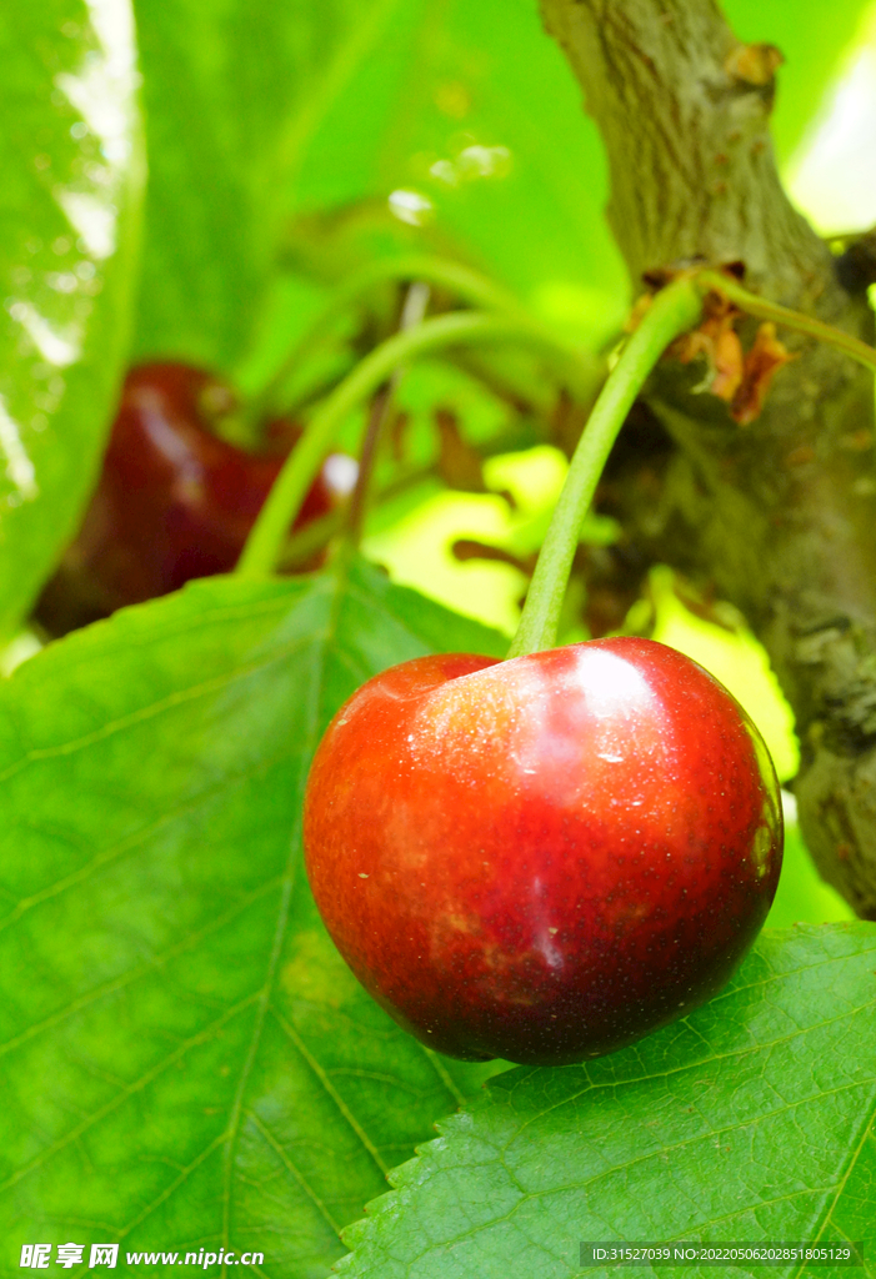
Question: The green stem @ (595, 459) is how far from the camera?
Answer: About 9.4 cm from the camera.

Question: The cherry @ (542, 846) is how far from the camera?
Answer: About 8.3 cm from the camera.

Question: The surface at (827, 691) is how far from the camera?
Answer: About 10.8 cm from the camera.

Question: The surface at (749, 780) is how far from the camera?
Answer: About 8.6 cm from the camera.

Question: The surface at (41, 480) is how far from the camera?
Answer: About 11.7 cm from the camera.

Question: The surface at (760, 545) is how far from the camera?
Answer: About 11.7 cm from the camera.

